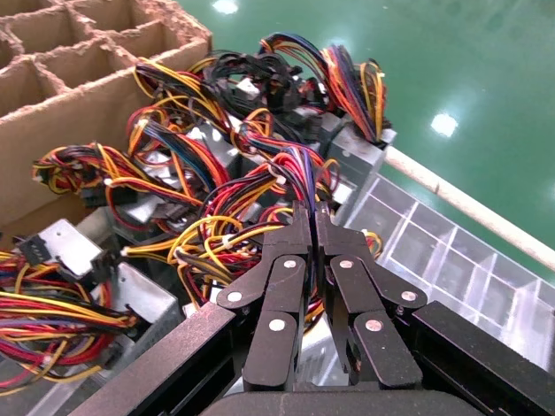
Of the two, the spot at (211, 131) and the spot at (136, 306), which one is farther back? The spot at (211, 131).
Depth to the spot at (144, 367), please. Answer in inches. About 3 inches.
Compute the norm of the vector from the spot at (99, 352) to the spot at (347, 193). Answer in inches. About 12 inches.
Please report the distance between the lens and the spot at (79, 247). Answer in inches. About 14 inches.
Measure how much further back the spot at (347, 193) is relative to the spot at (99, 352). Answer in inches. About 6 inches.
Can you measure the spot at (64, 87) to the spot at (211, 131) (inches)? About 7 inches.
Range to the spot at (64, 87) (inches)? About 17 inches.
